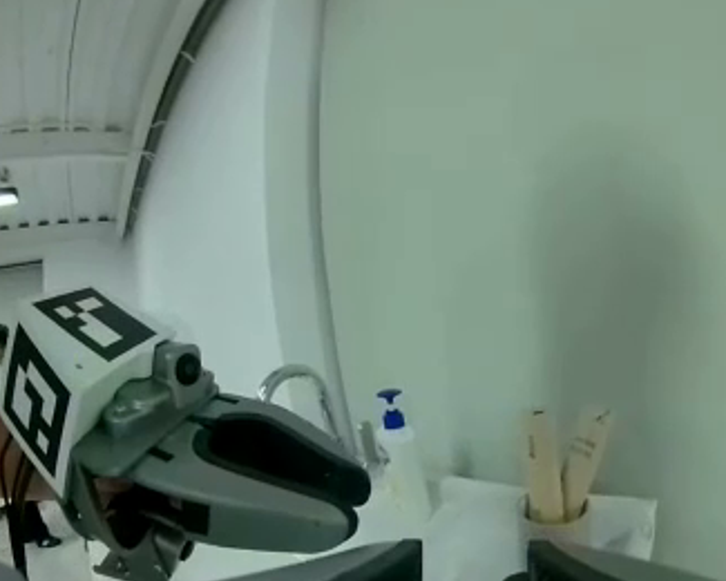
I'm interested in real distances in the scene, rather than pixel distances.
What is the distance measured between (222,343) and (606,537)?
1.266 metres

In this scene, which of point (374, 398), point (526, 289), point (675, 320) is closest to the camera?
point (675, 320)

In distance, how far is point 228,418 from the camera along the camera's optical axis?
0.199 meters

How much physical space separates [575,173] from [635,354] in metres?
0.307

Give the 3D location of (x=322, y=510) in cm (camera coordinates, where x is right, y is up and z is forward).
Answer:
(-2.4, -9.8, 13.8)

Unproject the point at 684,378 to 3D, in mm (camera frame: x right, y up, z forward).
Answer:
(448, -106, 325)

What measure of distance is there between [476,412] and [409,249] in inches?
14.71

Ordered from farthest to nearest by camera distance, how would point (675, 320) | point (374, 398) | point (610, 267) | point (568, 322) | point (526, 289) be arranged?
point (374, 398) > point (526, 289) > point (568, 322) > point (610, 267) > point (675, 320)

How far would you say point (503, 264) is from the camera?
1.861ft

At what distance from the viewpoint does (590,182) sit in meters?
0.451

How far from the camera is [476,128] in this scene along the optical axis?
0.617 meters

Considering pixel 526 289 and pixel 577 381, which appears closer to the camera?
pixel 577 381

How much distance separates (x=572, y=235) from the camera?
0.472m

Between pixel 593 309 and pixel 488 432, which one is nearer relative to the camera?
pixel 593 309

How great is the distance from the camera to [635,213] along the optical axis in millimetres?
397

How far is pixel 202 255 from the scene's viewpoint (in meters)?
1.381

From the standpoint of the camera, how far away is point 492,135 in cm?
59.2

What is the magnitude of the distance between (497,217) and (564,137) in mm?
180

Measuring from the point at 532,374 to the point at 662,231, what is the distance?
31.5 centimetres

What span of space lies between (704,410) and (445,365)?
0.481 metres

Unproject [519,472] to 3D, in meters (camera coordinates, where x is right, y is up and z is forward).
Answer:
(0.282, -0.340, 0.522)

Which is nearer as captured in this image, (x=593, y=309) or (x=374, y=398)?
(x=593, y=309)

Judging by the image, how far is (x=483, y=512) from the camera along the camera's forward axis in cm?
39.7
